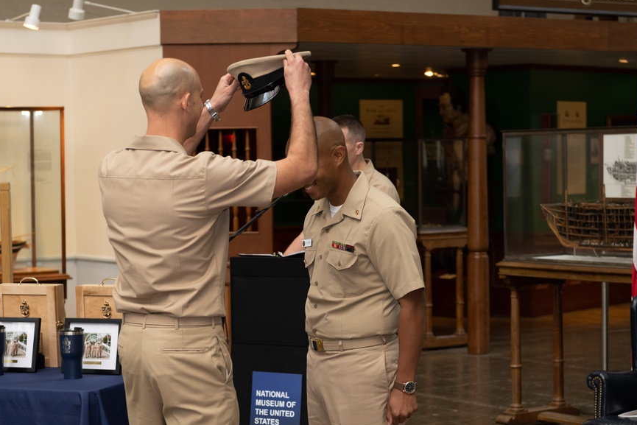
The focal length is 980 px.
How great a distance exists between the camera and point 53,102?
793cm

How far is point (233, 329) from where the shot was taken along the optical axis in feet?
13.5

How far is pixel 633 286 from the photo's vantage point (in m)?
5.05

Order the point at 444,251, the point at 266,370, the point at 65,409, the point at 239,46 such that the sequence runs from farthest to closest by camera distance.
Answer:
1. the point at 444,251
2. the point at 239,46
3. the point at 266,370
4. the point at 65,409

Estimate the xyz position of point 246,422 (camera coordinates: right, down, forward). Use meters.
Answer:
(-0.30, 0.88, 4.08)

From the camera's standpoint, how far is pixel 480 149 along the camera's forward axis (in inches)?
338

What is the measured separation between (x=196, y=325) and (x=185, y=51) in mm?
5043

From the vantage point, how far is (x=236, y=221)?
7.63 metres

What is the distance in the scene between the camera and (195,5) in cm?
1129

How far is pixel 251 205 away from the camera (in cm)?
262

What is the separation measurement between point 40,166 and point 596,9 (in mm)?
5030

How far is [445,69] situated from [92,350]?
26.8ft

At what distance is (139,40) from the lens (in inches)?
296

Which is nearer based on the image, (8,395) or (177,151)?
(177,151)

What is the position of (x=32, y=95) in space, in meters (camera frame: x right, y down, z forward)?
(-2.31, -0.94, 7.84)

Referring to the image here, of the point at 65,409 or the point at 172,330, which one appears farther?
the point at 65,409

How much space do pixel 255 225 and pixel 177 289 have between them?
4.93 m

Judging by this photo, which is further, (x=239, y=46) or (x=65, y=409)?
(x=239, y=46)

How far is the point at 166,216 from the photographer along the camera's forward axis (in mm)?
2597

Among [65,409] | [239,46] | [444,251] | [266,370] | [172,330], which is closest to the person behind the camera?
[172,330]

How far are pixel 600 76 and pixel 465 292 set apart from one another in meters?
3.39

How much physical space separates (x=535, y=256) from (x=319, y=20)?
2626 millimetres

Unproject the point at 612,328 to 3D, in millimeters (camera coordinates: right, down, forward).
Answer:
(3080, 1212, 10307)
